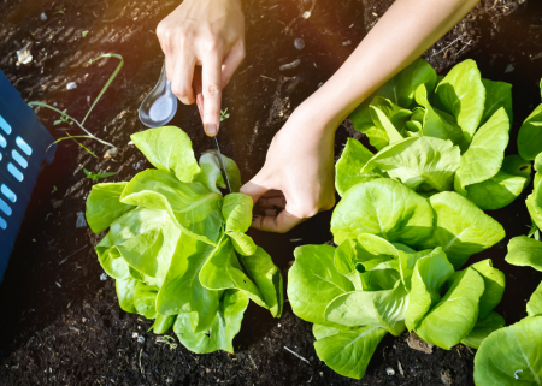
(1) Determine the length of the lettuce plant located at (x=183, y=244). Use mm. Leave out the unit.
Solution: 225
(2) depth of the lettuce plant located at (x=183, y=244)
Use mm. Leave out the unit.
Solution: 468
